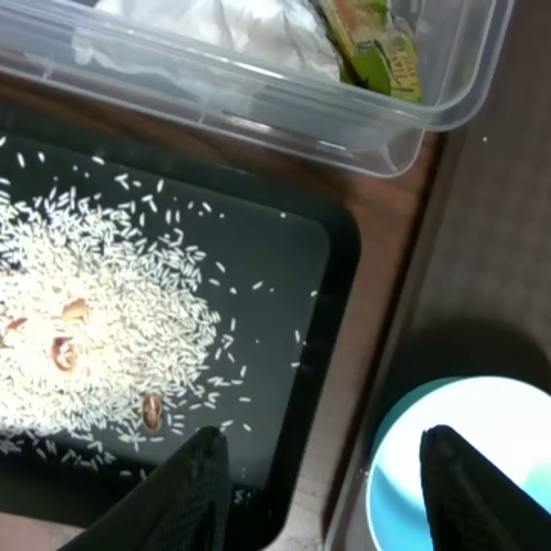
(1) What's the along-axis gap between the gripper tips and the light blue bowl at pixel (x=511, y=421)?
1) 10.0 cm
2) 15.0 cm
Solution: 2
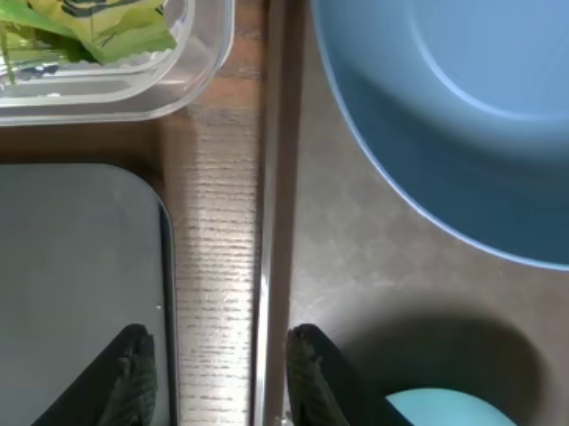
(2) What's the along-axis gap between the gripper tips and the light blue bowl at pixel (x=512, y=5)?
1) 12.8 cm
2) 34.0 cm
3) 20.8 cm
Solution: 1
